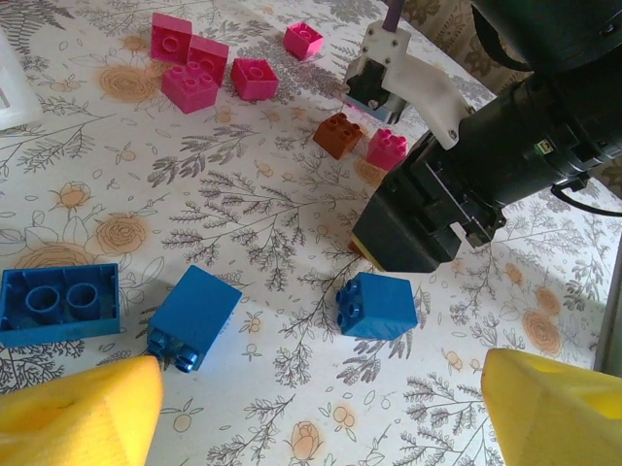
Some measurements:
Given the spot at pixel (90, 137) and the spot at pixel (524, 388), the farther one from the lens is the spot at pixel (90, 137).
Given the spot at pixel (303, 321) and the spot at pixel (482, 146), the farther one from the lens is the spot at pixel (303, 321).
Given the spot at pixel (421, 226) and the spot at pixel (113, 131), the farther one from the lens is the spot at pixel (113, 131).
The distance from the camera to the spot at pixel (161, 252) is 233 mm.
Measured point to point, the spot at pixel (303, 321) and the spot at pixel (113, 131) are 191 mm apart.
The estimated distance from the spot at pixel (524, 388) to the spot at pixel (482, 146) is 152 mm.
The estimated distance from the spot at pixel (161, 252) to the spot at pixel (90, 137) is 103 mm.
